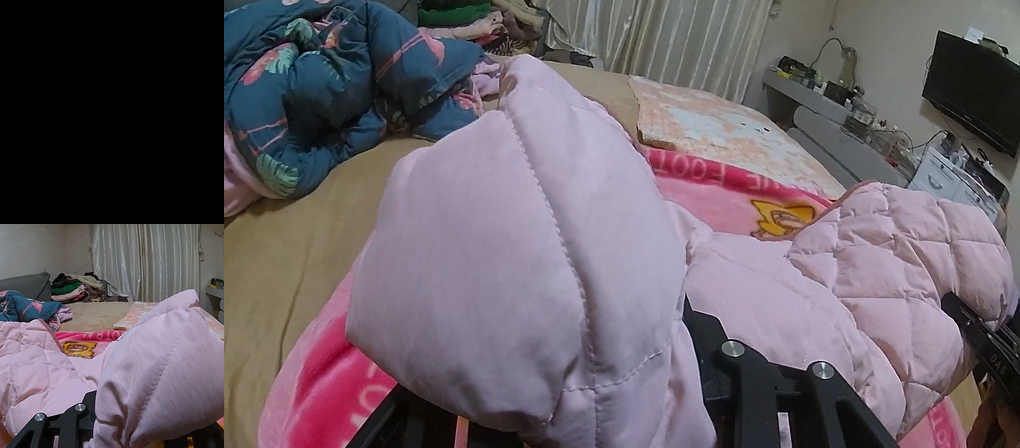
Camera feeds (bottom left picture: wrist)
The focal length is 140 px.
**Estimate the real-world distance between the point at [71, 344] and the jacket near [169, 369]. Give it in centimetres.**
62.5 centimetres.

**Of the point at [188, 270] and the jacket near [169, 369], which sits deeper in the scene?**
The point at [188, 270].

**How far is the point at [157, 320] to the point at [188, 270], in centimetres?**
275.1 centimetres.

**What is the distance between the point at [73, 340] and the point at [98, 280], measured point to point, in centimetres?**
222.6 centimetres.

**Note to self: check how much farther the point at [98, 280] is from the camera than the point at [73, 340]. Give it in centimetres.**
190.5 centimetres.

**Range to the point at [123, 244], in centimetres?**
221.5 centimetres.

